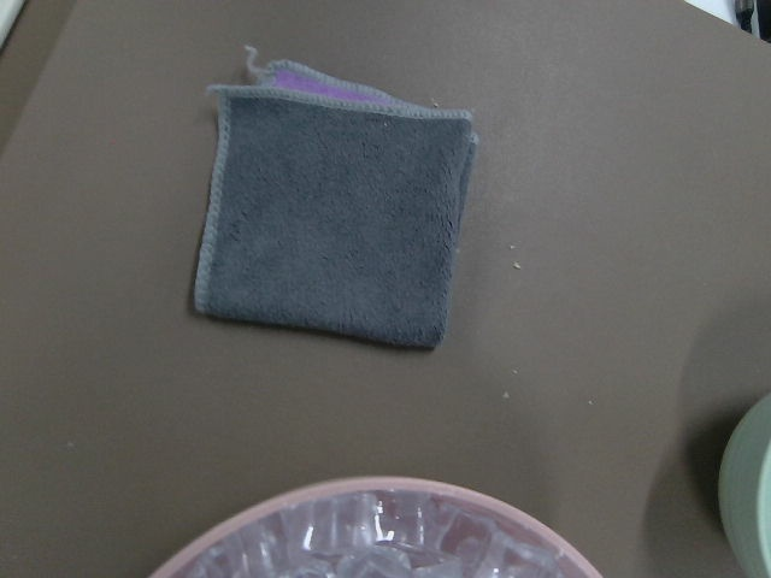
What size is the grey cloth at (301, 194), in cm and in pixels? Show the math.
Actual size: about 12.4 cm
Edges: (212, 179), (460, 221)
Apparent size = sqrt((460 - 212)^2 + (221 - 179)^2) = 252 px
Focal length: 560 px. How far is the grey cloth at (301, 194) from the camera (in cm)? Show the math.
Depth = focal length * actual size / apparent size = 560 * 12.4 / 252 = 27.6 cm
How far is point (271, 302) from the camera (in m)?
0.26
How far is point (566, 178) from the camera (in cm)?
30.7
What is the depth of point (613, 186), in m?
0.31
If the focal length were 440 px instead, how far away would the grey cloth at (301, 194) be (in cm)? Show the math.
Depth = focal length * actual size / apparent size = 440 * 12.4 / 252 = 21.7 cm
